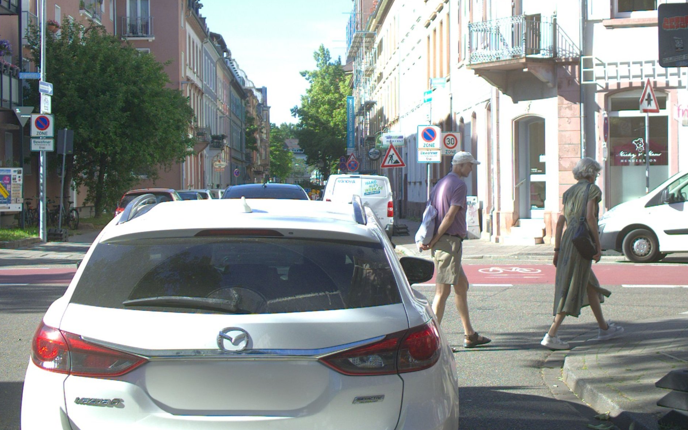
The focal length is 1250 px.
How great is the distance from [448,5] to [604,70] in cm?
1701

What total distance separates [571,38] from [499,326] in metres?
16.4

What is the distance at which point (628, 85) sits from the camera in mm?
28131

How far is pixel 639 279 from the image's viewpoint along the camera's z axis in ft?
61.2

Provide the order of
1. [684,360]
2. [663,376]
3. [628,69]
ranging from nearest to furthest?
[663,376] < [684,360] < [628,69]

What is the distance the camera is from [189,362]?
14.8 ft

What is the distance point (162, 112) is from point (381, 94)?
37.4 meters

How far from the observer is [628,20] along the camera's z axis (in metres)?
28.0

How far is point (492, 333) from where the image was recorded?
41.7 feet

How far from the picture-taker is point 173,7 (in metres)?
67.9

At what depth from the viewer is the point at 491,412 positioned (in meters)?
8.56

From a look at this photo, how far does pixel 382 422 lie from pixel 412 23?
2198 inches

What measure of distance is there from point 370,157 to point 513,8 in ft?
145

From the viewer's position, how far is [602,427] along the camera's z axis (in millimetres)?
8110

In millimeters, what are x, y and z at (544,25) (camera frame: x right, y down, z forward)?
(5329, -5015, 33259)

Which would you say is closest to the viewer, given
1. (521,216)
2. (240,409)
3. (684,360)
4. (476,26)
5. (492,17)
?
(240,409)

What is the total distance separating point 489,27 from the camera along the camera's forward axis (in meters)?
29.5

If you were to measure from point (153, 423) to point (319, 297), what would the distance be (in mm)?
960

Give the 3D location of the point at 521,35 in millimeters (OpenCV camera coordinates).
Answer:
(4221, -4228, 29763)

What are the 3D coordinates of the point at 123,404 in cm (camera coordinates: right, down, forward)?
(-80, 68, 452)

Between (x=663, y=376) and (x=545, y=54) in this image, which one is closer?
(x=663, y=376)

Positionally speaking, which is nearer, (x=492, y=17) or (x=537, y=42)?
(x=537, y=42)
